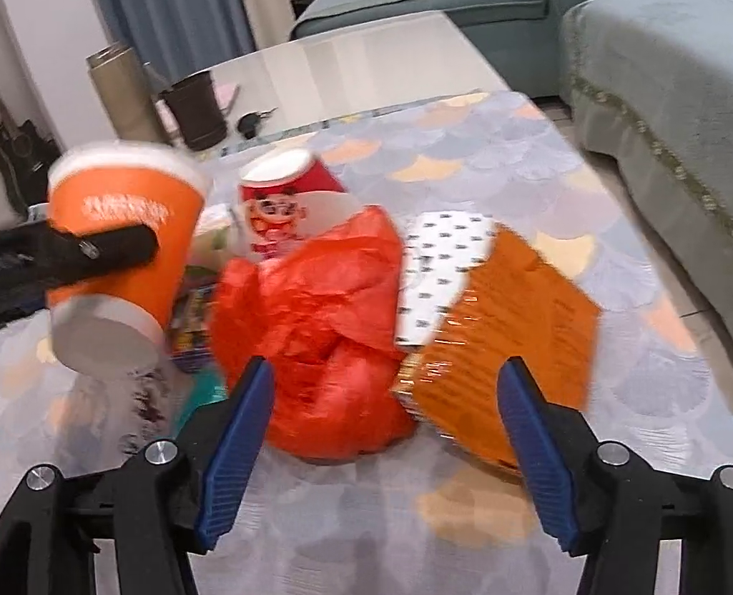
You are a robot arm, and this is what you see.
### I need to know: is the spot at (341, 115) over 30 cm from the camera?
Yes

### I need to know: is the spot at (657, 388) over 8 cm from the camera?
Yes

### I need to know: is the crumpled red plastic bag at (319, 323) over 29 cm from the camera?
No

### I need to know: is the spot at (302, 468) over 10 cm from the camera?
Yes

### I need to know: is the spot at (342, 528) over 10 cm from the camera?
Yes

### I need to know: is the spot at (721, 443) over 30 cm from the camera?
No

